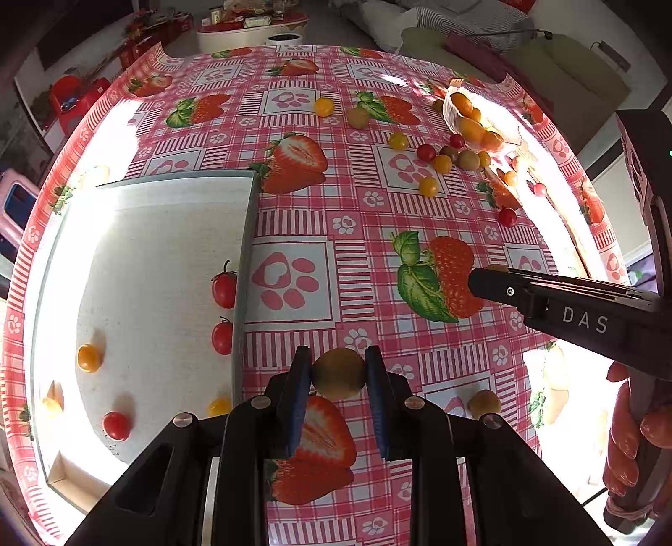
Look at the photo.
Tell me the distance from the viewpoint to the point at <540, 400>. (Unit: meters) Roughly is fine. Leave out the unit.
0.18

Looking at this photo, is the point at <397, 351> or the point at <267, 437> farther from where the picture was taken?
point at <397, 351>

Of the point at <539, 395> and the point at <410, 428>, which is a longer way from the camera?
point at <539, 395>

The point at <279, 418> vs the point at <247, 368>, which is nearer the lens?
point at <279, 418>

what is distance between the point at <267, 437> and the point at <410, 428>
(Unit: meters) Roughly is fine. Leave out the unit.
0.04

Can you estimate how far the point at <247, 368> is from the point at <397, 351>? (Unit: meters) Roughly is fine. Leave out the unit.
0.10

